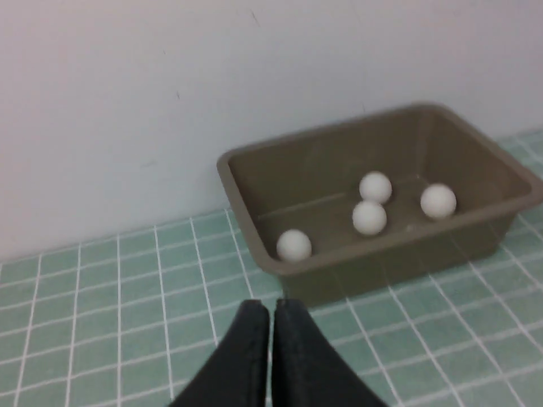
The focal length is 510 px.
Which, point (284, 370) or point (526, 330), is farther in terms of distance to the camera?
point (526, 330)

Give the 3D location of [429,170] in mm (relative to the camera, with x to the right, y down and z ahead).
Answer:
(207, -43, 678)

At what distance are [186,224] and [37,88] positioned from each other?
242 millimetres

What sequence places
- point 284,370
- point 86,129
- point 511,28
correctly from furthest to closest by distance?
point 511,28, point 86,129, point 284,370

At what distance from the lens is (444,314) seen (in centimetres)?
52.5

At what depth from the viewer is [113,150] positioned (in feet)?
1.977

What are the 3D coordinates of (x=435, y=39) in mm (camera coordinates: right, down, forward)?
(201, -202, 639)

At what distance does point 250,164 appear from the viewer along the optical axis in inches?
24.62

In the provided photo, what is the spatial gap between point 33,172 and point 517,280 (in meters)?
0.555

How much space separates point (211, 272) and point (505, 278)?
325mm

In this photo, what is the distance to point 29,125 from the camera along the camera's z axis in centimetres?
55.7

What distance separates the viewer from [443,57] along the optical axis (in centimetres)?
65.8

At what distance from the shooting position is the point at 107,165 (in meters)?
0.612

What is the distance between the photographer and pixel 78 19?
20.09 inches

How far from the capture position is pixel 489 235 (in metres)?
0.538

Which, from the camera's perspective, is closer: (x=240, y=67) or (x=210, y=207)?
(x=240, y=67)

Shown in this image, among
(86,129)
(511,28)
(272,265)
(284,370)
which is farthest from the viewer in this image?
(511,28)

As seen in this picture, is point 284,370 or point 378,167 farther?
point 378,167

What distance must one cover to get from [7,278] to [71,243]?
0.086 metres

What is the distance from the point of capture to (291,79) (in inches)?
24.20

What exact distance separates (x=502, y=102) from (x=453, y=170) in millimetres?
174

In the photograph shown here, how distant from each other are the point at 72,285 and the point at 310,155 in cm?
32.6

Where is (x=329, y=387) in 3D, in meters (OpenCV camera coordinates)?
(0.009, 0.028, 0.079)
